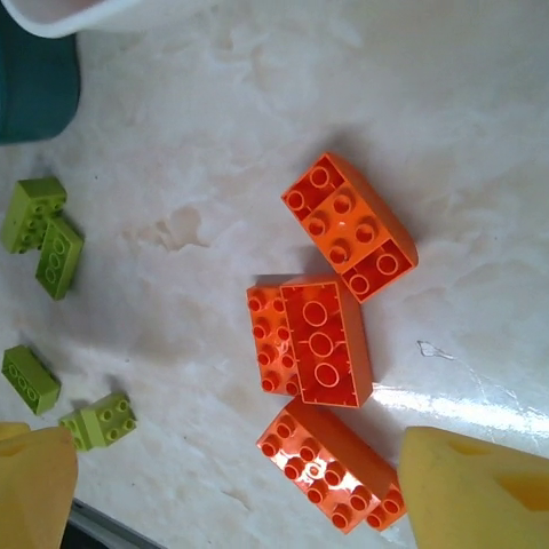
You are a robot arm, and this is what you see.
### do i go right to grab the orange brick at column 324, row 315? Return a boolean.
true

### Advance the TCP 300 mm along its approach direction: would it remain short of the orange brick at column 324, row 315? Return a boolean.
false

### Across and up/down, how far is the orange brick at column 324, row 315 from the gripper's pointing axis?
right by 43 mm, down by 37 mm

